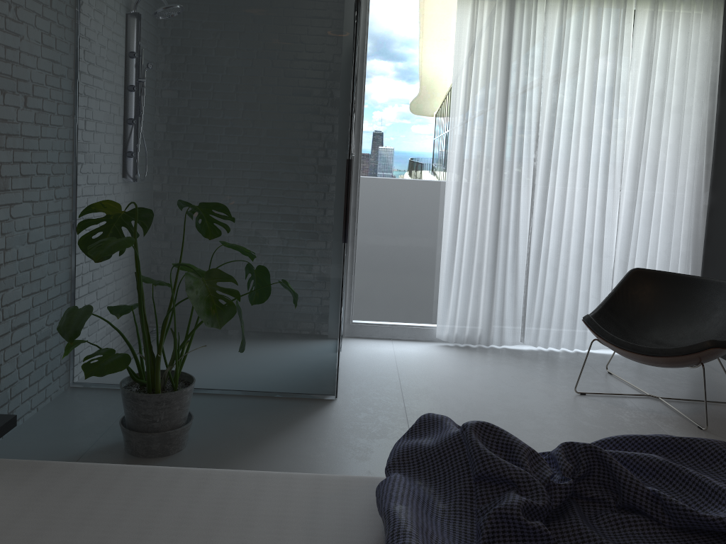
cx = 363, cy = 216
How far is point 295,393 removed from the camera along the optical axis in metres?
3.31

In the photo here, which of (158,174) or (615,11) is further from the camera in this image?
(615,11)

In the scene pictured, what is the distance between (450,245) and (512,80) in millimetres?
1222

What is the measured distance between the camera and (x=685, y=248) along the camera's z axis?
440 cm

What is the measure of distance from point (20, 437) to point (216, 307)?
1.21 meters

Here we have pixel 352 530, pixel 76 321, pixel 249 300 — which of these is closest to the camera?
pixel 352 530

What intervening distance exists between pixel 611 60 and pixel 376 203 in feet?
6.21

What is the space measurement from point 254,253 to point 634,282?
240cm

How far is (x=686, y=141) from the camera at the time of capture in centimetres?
434

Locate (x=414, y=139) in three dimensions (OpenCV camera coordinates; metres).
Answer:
(0.37, -0.55, 4.45)

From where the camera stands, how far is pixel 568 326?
446cm

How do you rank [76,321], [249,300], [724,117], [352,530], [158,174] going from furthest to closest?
[724,117] → [158,174] → [249,300] → [76,321] → [352,530]

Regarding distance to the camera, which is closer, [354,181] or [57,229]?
[57,229]

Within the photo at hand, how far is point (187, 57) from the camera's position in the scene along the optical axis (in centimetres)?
316

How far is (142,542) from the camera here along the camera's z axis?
51.2 inches

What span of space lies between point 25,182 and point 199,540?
2.00m

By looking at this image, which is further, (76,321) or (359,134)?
(359,134)

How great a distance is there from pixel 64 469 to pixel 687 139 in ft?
13.9

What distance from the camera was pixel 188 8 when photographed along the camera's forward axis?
124 inches

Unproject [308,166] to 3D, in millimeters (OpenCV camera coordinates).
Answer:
(-282, -253, 3212)

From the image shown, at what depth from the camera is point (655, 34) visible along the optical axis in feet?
13.9

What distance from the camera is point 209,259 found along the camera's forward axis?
10.7 feet

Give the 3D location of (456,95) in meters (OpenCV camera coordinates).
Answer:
(0.64, -0.83, 4.30)
